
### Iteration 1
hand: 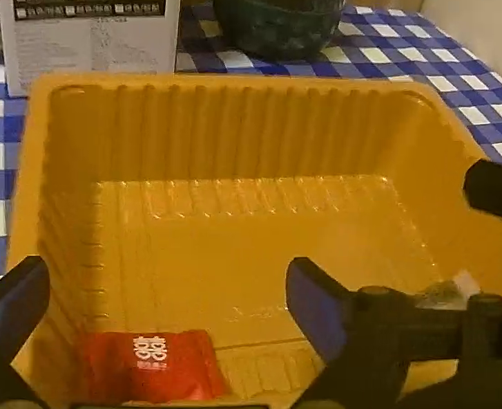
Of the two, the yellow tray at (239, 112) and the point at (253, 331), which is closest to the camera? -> the point at (253, 331)
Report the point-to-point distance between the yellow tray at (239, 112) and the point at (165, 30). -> 10.2 cm
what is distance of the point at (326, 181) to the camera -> 36.3 cm

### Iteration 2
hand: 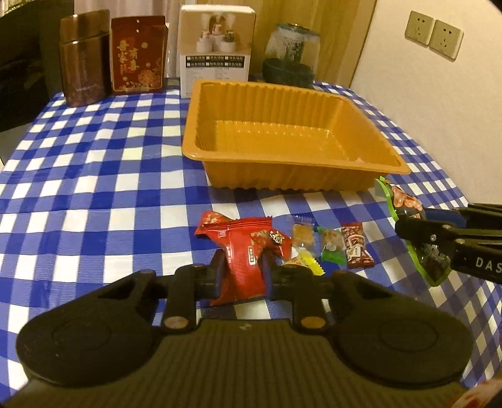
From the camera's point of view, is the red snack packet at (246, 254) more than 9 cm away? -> yes

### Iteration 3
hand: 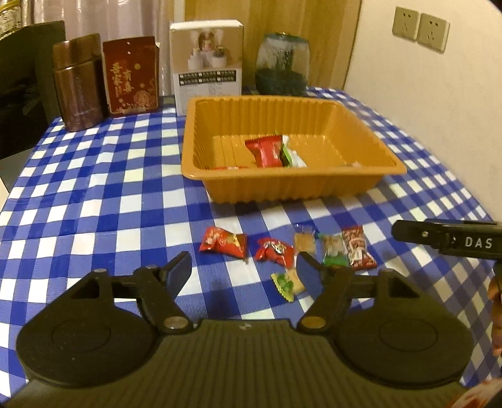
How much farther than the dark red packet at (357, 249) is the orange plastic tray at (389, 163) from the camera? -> 4.8 cm

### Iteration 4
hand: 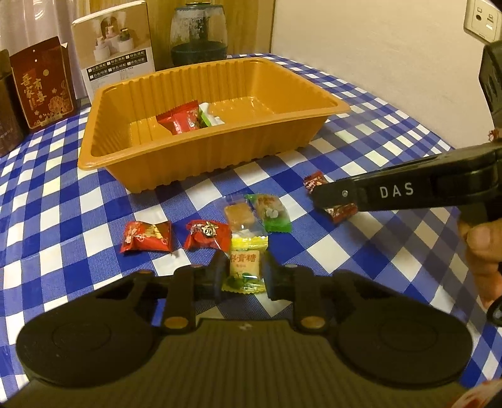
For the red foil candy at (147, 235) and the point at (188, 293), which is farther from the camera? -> the red foil candy at (147, 235)
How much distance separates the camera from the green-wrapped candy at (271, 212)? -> 18.6 cm
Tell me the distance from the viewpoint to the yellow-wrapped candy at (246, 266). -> 14.1 cm
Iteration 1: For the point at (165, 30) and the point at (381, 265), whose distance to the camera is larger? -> the point at (165, 30)

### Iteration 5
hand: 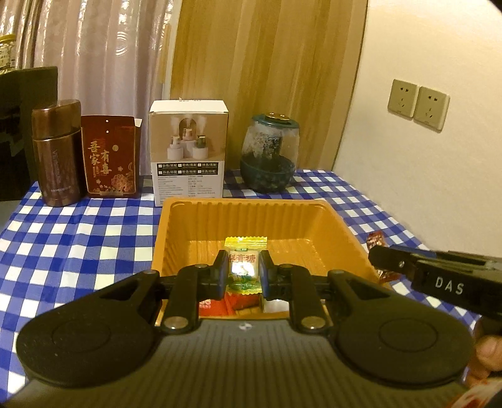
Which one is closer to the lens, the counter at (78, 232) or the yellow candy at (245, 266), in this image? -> the yellow candy
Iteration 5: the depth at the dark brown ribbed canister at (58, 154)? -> 32.2 cm
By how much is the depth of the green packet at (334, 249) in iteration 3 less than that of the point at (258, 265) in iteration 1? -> 8.0 cm
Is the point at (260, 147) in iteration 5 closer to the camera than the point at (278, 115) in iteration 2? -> no
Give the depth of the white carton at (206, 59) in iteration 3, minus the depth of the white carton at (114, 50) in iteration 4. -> 8.5 cm
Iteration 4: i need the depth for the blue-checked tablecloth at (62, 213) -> 19.1 cm
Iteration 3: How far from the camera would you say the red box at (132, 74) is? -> 37.7 cm
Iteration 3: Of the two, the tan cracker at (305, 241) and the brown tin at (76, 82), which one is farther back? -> the brown tin
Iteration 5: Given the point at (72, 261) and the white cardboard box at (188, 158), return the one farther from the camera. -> the white cardboard box at (188, 158)
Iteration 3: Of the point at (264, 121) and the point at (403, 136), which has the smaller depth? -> the point at (264, 121)
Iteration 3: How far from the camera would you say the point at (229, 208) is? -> 27.3 cm
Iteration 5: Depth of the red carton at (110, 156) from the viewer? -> 38.1 cm
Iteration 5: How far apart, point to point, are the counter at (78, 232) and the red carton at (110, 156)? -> 15.1 cm
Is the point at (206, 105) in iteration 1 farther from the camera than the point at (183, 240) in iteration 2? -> yes
